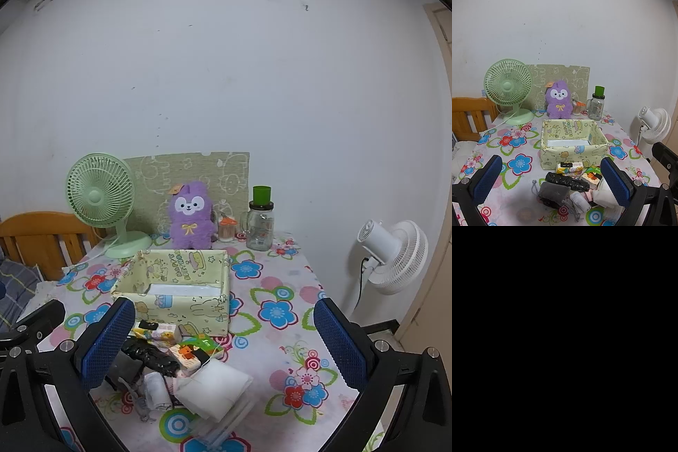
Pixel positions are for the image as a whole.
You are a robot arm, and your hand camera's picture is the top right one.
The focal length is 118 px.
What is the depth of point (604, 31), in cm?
50.2
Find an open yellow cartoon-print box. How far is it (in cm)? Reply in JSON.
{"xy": [573, 141], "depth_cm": 45.6}
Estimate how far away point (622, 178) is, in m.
0.069
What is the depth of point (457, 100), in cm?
64.5
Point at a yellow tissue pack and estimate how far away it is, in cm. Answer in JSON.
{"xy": [569, 168], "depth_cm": 30.1}
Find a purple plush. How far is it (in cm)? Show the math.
Location: (559, 101)
Opposite edges: (546, 101), (571, 98)
Size in pixels = √((571 - 546)² + (101 - 98)²) = 25 px
Real size ≈ 13.6 cm
Distance = focal length × real size / size in pixels = 118 × 13.6 / 25 = 64.2 cm
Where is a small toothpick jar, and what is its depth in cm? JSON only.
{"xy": [576, 109], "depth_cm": 66.8}
